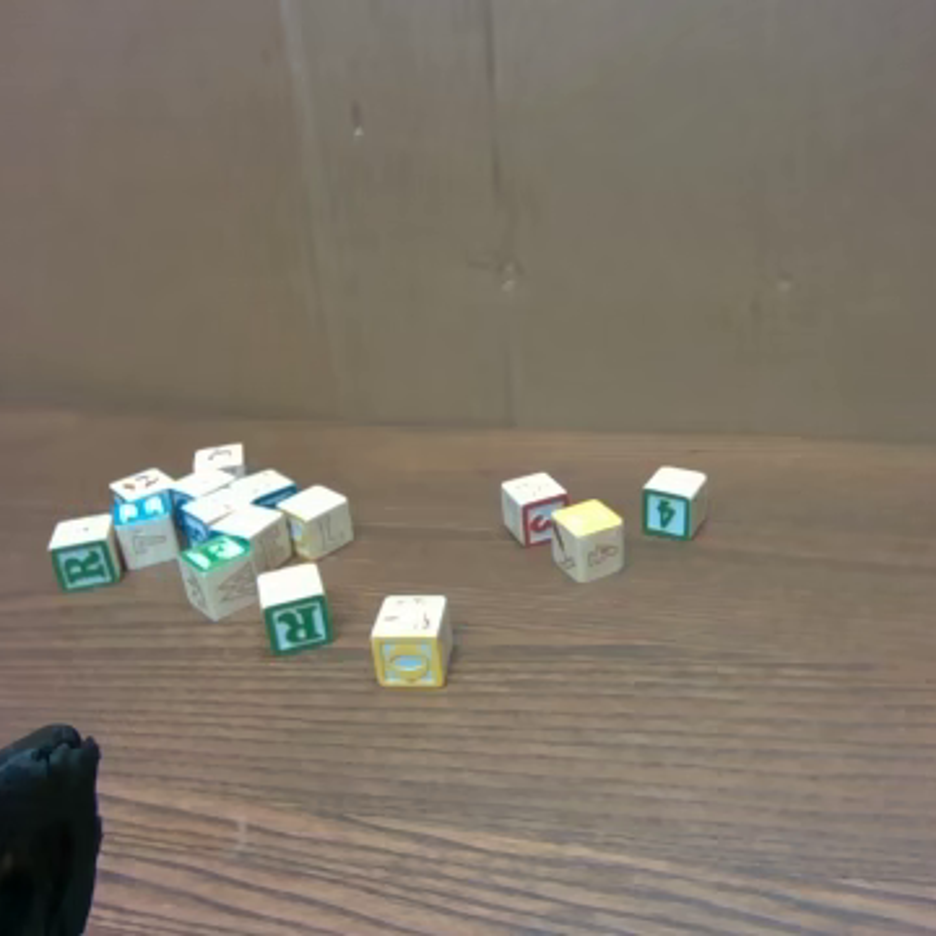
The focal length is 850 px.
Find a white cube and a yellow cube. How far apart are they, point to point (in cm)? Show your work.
White cube: pixel (318, 508), depth ~ 48.4 cm
Yellow cube: pixel (588, 531), depth ~ 44.2 cm
Gap across the image ~ 15.3 cm
Depth gap = 48.4 - 44.2 = 4.2 cm
Total distance = sqrt(gap across the image**2 + depth gap**2) = sqrt(15.3**2 + 4.2**2) = 15.9 cm
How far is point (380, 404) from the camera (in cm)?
67.1
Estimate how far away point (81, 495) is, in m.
0.580
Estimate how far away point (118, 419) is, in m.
0.707
